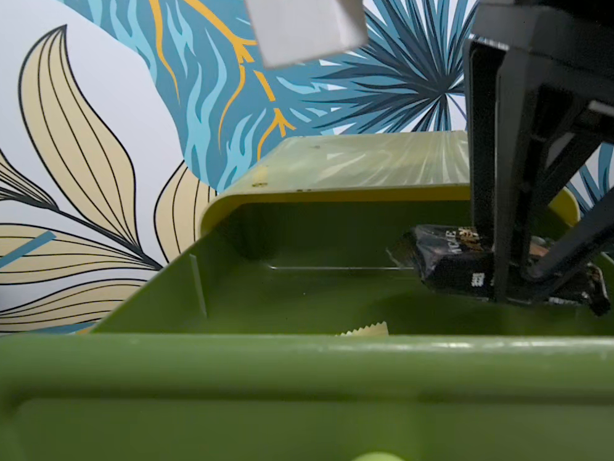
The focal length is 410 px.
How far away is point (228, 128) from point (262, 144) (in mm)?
48

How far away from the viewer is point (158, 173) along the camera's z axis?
54.9 cm

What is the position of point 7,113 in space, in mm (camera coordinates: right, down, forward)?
(-294, -108, 481)

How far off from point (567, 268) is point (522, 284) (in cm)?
1.6

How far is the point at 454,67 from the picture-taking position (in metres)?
0.70

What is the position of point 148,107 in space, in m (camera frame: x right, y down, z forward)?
(-0.178, -0.133, 0.532)

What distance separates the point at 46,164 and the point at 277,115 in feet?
0.87

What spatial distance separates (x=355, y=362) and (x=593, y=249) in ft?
0.32

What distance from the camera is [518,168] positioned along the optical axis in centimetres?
11.1

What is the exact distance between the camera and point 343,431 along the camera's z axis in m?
0.09

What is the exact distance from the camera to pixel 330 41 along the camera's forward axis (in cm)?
11.3

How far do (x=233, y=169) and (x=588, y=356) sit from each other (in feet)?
1.77

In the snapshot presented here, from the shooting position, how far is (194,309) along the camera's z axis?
0.20 m

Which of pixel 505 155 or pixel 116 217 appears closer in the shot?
pixel 505 155

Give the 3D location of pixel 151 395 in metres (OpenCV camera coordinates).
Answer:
(-0.032, 0.033, 0.094)

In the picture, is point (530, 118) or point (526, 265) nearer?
point (530, 118)

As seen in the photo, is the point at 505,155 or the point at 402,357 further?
the point at 505,155

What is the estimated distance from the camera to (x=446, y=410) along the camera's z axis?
8.1cm

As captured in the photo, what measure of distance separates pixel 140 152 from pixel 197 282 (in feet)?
1.22

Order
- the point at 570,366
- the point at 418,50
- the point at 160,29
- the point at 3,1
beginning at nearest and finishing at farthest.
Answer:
the point at 570,366 < the point at 3,1 < the point at 160,29 < the point at 418,50

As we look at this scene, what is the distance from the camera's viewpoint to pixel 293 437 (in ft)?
0.30

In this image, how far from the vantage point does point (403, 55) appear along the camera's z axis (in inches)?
25.83

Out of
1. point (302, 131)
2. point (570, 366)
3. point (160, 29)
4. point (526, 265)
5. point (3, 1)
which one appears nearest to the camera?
point (570, 366)
